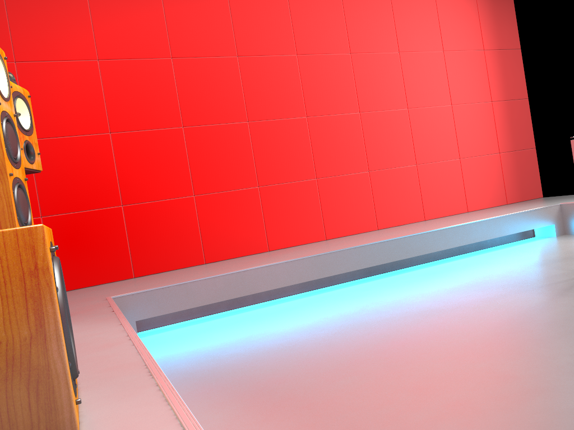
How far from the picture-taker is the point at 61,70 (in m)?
3.27

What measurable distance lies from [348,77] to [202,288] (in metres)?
2.30

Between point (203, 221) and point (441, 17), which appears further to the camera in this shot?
point (441, 17)

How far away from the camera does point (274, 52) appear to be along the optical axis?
12.7 feet

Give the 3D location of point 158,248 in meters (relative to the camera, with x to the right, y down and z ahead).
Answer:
(-0.89, 0.23, 3.46)

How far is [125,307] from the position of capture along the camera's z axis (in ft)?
8.52

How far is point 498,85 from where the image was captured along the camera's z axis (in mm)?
4808

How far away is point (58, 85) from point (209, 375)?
7.74 feet

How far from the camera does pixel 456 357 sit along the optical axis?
162 centimetres

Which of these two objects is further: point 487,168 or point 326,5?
point 487,168

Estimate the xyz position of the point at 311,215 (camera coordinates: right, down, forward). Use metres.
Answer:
(0.19, 0.01, 3.94)

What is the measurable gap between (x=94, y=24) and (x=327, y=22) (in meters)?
1.81

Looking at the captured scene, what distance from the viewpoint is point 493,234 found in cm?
364

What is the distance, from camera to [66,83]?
10.7 ft

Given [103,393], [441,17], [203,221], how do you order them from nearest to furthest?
[103,393], [203,221], [441,17]

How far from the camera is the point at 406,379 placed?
1499mm

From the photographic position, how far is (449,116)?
4.55 meters

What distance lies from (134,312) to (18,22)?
2.05 m

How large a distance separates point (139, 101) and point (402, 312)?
230 centimetres

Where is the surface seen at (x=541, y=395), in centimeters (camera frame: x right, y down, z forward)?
(65, 46, 126)

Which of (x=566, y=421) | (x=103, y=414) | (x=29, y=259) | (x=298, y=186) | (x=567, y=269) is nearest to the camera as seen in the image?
(x=29, y=259)

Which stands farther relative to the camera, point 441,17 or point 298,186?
point 441,17

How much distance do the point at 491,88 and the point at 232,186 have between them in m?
2.80
